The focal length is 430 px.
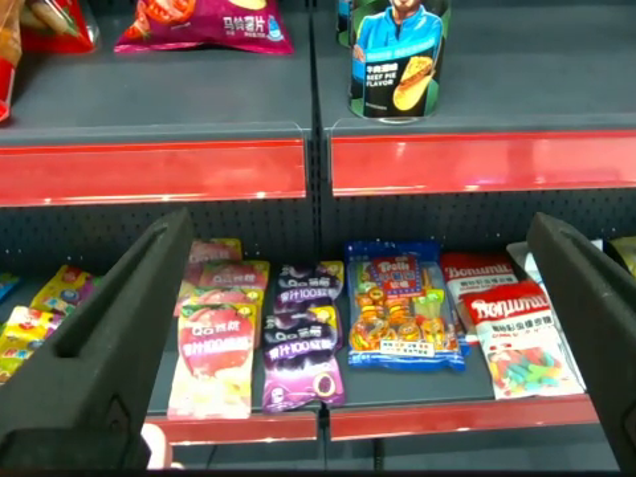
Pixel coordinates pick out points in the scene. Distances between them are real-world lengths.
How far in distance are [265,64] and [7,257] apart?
0.677 meters

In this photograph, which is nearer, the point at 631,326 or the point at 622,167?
the point at 631,326

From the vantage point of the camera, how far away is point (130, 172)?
29.7cm

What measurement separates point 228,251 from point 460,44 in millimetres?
492

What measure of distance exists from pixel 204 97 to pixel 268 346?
399 mm

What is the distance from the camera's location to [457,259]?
0.754m

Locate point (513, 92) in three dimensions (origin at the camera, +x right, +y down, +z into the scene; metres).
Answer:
(0.153, -0.114, 0.329)

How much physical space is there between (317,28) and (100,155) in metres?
0.274

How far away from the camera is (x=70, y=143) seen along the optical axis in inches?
11.52

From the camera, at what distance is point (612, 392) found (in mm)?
87

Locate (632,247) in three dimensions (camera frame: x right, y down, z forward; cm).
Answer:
(57.7, 1.6, 75.8)

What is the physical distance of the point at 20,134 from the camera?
299 mm

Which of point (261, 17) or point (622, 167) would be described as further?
point (261, 17)

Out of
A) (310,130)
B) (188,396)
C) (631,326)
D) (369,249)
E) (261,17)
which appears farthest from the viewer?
(369,249)

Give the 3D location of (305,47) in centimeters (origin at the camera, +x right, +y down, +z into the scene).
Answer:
(-1.1, -18.5, 41.8)

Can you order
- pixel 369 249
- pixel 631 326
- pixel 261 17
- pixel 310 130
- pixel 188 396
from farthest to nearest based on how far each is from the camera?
pixel 369 249 > pixel 188 396 > pixel 261 17 > pixel 310 130 > pixel 631 326

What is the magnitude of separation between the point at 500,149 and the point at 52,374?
0.946 ft

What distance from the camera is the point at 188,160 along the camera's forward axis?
0.293 metres

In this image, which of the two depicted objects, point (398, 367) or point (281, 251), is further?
point (281, 251)

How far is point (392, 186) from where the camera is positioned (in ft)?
0.973

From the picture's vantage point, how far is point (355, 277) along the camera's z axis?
0.690 meters

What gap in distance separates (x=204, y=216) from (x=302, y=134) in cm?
46.5

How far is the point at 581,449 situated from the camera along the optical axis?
909 mm
